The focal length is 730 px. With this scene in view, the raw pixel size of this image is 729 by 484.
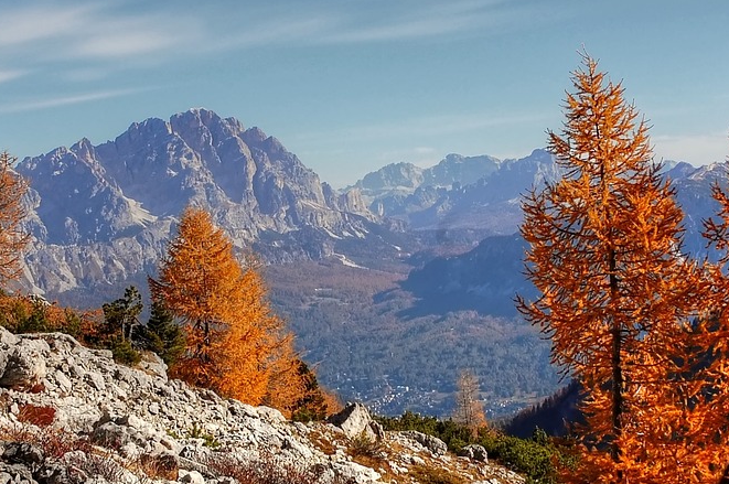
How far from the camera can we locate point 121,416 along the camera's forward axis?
16.4 metres

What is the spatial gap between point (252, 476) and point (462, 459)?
2274cm

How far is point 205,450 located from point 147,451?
7.79 ft

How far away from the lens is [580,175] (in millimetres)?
14841

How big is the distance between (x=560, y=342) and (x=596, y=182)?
128 inches

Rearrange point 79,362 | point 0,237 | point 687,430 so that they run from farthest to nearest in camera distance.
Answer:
point 0,237 → point 79,362 → point 687,430

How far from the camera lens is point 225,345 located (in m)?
36.1

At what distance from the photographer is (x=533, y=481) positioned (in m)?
32.8

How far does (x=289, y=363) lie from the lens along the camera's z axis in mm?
47764

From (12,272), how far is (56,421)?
24.1 m

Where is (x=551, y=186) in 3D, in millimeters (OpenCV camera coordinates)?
(3618, -1051, 14362)

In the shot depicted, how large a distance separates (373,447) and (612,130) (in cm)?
1849

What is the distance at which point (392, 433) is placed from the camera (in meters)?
37.4

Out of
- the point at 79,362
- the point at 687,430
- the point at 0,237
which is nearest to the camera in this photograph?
the point at 687,430

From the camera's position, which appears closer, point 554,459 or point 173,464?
point 173,464

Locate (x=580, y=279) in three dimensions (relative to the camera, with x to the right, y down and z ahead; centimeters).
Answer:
(417, 74, 1432)

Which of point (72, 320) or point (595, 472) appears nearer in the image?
point (595, 472)

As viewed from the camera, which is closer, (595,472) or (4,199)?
(595,472)

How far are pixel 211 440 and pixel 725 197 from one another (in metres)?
12.9

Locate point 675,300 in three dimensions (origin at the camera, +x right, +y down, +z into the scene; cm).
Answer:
(562, 108, 1345)

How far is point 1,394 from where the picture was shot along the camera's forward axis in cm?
1602

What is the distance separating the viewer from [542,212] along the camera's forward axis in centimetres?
1479

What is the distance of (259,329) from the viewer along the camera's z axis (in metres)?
38.5
